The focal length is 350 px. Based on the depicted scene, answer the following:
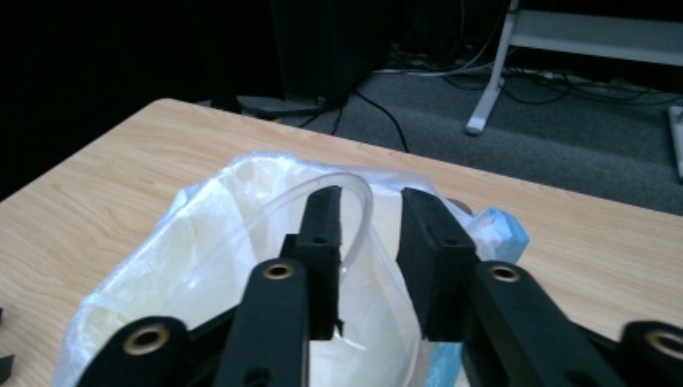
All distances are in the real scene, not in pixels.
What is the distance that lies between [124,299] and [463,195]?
1.115ft

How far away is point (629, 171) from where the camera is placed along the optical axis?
1.305 m

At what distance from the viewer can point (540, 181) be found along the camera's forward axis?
1.307 m

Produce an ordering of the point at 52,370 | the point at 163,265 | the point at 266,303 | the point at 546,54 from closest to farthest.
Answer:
the point at 266,303 → the point at 163,265 → the point at 52,370 → the point at 546,54

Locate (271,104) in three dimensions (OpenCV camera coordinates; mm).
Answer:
(-346, -445, 1748)

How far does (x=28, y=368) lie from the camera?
0.307 meters

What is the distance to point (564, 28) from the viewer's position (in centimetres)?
142.5

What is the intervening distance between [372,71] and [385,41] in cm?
18.4

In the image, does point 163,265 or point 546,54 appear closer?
point 163,265

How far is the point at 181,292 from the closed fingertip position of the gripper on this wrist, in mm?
156

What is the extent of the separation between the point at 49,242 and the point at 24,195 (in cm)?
12.0

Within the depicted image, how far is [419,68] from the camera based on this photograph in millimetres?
1950

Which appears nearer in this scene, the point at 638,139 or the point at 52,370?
the point at 52,370

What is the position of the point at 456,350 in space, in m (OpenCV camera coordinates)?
(0.073, 0.100, 0.220)

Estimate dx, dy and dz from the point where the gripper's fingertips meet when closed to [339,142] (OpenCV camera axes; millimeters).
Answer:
(-11, -77, 381)

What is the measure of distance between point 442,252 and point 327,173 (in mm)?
162

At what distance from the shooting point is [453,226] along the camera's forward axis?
0.083 metres

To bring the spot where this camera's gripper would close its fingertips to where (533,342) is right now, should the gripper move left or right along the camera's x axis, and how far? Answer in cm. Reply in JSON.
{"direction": "right", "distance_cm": 2.0}

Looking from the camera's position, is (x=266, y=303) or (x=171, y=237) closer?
(x=266, y=303)

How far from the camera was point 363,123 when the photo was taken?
1648mm

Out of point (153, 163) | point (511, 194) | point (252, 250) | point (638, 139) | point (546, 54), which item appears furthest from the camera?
point (546, 54)

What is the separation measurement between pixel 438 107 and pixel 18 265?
1.634 meters

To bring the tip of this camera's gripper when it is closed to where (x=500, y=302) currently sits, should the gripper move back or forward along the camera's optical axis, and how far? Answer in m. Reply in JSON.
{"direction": "back", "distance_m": 0.051}

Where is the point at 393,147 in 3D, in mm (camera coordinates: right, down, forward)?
(228, -196, 1511)

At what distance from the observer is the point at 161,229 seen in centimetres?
21.1

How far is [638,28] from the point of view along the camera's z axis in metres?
1.320

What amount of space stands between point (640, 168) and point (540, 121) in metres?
0.410
